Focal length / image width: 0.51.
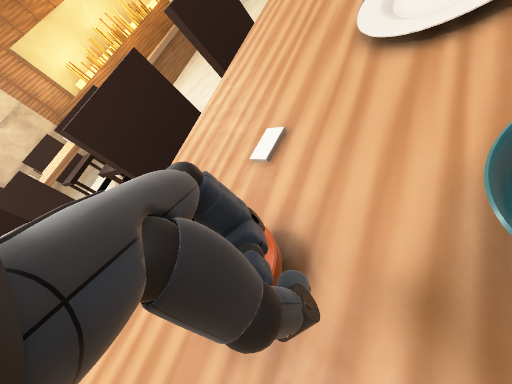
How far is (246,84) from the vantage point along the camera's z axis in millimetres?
593

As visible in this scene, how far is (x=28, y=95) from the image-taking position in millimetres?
3852

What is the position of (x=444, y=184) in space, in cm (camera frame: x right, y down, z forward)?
(15.0, -0.6, 21.4)

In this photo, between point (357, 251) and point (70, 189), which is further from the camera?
point (70, 189)

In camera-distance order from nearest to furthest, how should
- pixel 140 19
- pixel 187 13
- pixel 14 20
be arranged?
pixel 187 13 < pixel 14 20 < pixel 140 19

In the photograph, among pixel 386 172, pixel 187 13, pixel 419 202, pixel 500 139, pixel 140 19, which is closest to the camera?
pixel 500 139

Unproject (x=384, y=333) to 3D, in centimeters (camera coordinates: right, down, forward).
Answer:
(8.8, 9.7, 18.4)

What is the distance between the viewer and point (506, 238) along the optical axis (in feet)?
0.563

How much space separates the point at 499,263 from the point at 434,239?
0.037 m

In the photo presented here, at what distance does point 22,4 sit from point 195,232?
223.82 inches

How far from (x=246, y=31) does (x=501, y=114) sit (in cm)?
150.7

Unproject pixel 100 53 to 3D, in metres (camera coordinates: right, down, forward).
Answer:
(-2.623, -2.336, 4.520)

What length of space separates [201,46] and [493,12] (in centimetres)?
120.5

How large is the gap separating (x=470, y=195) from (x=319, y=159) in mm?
152

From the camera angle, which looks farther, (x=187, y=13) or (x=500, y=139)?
(x=187, y=13)

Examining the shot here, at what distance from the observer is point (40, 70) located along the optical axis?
393.0 cm

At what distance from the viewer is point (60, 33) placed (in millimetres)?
4124

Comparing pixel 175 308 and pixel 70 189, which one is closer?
pixel 175 308

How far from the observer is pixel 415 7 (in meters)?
0.356

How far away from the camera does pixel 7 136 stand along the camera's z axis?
3.667m

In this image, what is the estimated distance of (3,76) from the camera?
3.654 m

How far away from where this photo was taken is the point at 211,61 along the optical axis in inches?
51.64

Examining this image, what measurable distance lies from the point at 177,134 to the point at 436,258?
3.576ft
